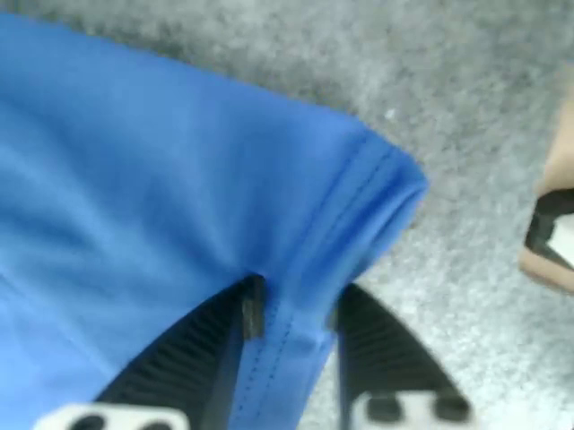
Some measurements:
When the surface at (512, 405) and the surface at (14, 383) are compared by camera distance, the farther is the surface at (512, 405).
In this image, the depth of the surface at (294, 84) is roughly 9.2 centimeters.
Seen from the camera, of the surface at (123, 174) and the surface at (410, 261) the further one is the surface at (410, 261).
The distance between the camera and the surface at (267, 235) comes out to 10.8 centimeters.
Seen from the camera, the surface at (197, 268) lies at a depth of 11.3 centimeters.
